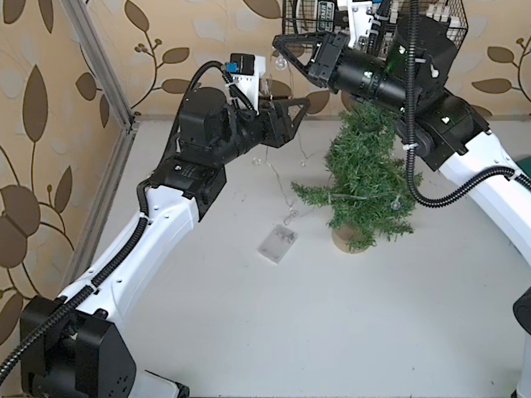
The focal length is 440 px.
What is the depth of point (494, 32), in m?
1.05
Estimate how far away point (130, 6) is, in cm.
101.2
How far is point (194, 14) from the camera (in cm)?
102.8
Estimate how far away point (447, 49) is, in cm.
47.9
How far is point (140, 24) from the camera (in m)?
1.05
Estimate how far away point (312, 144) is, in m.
0.87
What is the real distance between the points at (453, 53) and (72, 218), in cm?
88.0
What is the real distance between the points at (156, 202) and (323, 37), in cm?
29.7
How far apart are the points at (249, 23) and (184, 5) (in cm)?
15.2
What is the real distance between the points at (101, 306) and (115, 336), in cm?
3.3
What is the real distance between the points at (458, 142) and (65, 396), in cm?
49.1
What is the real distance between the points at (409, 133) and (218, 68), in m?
0.32
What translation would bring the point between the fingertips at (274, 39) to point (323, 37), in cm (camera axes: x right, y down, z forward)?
6.6, 0.7, -3.3
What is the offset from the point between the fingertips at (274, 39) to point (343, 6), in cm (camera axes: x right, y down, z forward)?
9.2, -3.2, -3.3
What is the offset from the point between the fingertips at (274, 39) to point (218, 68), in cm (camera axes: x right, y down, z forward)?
-9.2, 2.4, 7.5
